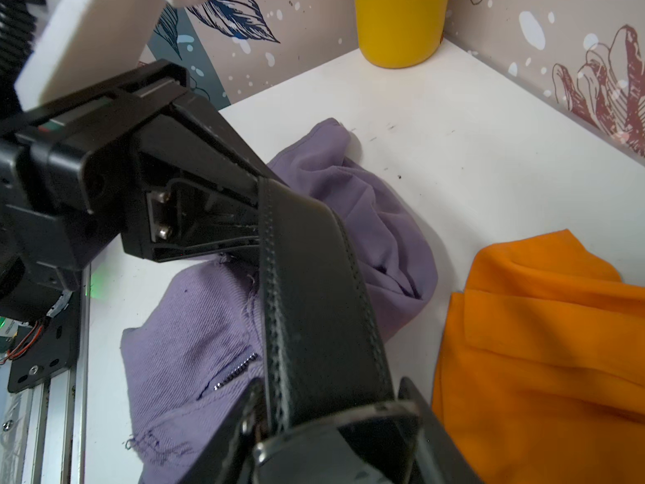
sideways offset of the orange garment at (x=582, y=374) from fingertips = 198 millimeters to the right.
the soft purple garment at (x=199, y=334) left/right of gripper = Left.
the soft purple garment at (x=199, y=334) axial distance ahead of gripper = 57 millimeters.
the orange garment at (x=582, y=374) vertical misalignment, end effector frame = 104 millimeters down.
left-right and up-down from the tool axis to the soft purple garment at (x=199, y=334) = 78 millimeters to the left, then 34 millimeters down.
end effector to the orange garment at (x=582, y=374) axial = 89 millimeters.
